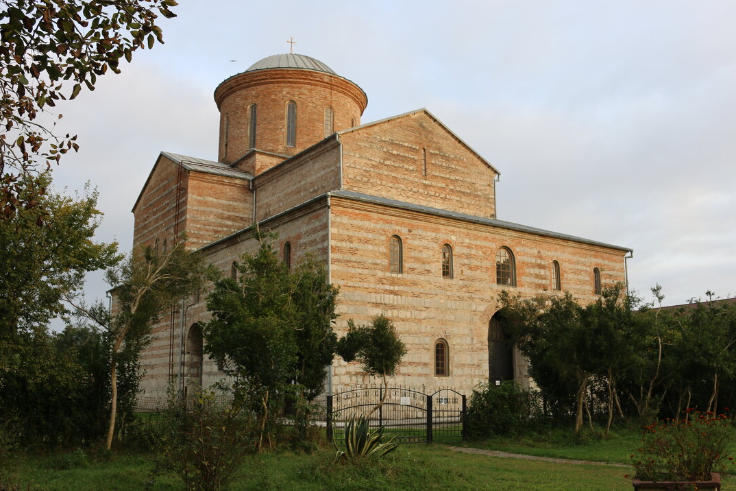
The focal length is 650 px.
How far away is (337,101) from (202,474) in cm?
2156

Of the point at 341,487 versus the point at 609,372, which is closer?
the point at 341,487

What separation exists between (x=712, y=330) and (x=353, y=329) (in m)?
8.51

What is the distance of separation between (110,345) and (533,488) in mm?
8492

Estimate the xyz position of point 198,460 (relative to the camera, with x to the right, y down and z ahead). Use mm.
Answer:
(-1905, 2413, 7236)

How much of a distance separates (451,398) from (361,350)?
538cm

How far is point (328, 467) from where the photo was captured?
8.93 meters

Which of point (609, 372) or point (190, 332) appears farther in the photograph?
point (190, 332)

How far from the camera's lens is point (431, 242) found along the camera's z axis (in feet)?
64.3

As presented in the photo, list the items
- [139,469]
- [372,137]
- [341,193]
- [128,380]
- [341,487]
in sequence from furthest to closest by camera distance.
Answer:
[372,137]
[341,193]
[128,380]
[139,469]
[341,487]

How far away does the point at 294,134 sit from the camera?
87.1 feet

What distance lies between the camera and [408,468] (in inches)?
350

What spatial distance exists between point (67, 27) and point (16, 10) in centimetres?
37

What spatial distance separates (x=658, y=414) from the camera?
16189 millimetres

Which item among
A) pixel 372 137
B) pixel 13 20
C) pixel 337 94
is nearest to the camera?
pixel 13 20

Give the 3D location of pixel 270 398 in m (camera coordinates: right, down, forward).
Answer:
(-1.81, 2.83, 11.92)

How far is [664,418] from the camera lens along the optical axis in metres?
16.2

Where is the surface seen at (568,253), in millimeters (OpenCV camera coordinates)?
(7121, 279, 22845)

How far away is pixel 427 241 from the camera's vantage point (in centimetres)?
1953

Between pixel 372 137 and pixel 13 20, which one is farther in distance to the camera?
pixel 372 137

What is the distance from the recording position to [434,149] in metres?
23.1

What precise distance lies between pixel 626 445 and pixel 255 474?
815 cm

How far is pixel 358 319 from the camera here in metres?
17.5
